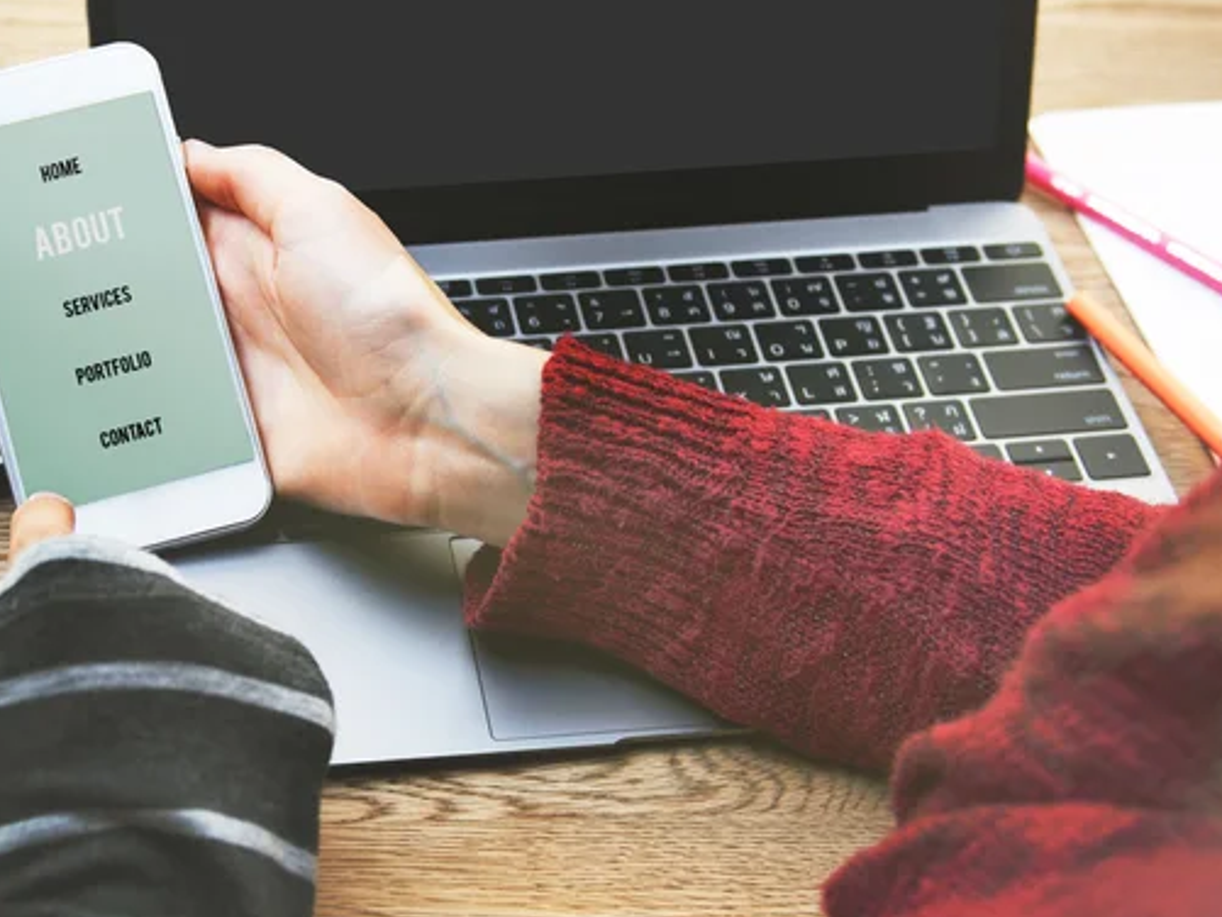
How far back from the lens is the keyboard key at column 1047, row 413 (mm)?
792 millimeters, roughly.

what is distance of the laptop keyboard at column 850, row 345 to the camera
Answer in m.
It's roughly 0.804 meters from the lens.

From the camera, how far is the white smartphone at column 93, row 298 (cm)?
Approximately 75.1 centimeters.

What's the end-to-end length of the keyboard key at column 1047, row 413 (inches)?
It measures roughly 1.6 inches.

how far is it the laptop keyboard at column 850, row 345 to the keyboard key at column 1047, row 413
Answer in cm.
About 5.8 centimeters apart.

